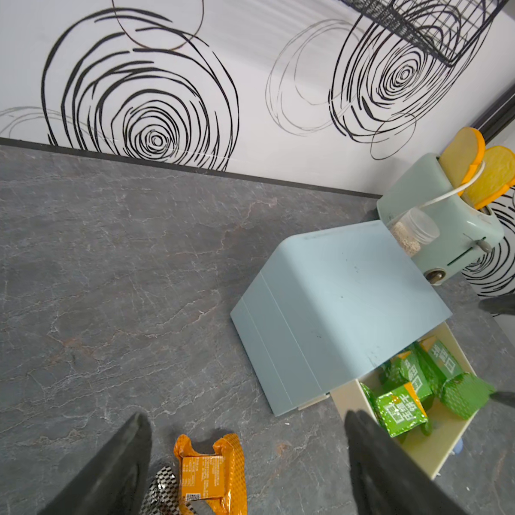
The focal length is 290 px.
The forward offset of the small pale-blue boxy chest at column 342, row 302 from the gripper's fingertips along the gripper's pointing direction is 15.1 centimetres.
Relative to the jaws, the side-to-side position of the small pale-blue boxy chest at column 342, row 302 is 8.5 centimetres to the right.
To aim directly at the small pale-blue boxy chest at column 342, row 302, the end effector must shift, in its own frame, down.
